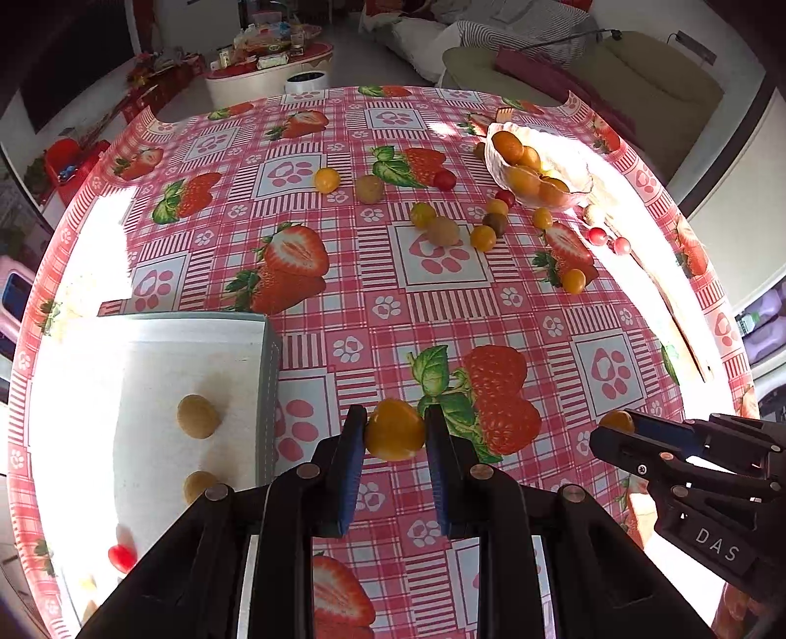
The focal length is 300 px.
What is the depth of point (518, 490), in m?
0.069
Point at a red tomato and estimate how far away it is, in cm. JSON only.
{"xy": [443, 180], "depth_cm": 25.4}
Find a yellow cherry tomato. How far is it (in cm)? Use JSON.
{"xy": [541, 216], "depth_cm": 24.7}
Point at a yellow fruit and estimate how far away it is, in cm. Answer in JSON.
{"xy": [397, 429], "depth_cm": 10.7}
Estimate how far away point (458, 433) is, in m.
0.176
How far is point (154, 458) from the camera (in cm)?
14.4
